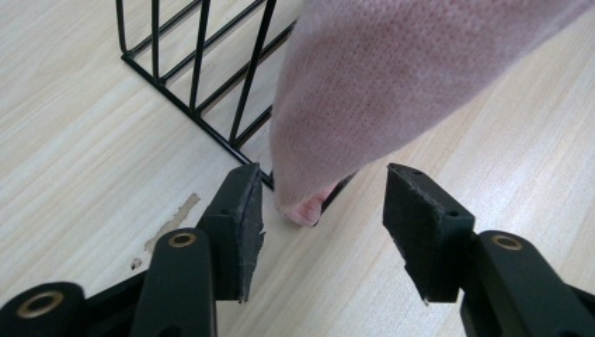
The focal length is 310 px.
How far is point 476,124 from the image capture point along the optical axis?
7.76 inches

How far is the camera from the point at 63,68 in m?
0.195

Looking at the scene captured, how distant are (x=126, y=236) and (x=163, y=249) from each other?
120 millimetres

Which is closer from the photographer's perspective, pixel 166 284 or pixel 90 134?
pixel 166 284

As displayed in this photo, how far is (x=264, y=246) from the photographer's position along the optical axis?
0.167m

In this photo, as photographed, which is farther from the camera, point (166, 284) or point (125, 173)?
point (125, 173)

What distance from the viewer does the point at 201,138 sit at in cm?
18.4

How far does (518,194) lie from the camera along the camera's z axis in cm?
18.4

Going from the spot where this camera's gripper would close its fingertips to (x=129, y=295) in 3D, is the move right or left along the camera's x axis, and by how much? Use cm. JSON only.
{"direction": "left", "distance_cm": 4.5}

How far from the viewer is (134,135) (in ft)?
0.599

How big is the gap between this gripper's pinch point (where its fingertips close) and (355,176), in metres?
0.073

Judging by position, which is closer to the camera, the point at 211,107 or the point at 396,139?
the point at 396,139

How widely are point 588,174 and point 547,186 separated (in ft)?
0.096

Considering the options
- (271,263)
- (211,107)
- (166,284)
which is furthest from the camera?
(211,107)

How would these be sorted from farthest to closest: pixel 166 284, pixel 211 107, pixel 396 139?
pixel 211 107 → pixel 396 139 → pixel 166 284

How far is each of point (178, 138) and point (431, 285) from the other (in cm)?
15.7

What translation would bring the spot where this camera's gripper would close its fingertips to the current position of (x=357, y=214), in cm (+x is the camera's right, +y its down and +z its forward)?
(2.5, 1.9, 6.2)

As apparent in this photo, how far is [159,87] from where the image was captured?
19.0cm

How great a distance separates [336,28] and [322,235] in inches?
4.87

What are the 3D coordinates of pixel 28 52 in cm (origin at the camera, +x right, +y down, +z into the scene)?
(-17.6, -7.6, 19.8)

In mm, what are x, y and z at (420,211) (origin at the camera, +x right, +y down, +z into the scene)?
(33, 12, 83)

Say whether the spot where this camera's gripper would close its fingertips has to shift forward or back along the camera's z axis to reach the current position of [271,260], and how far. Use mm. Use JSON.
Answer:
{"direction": "forward", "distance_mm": 52}

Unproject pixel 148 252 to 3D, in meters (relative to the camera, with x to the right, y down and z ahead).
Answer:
(-0.081, 0.045, 0.163)

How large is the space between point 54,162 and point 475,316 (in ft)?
0.703

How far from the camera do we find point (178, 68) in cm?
19.5

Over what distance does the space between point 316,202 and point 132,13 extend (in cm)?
18.6

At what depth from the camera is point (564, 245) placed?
17.6 cm
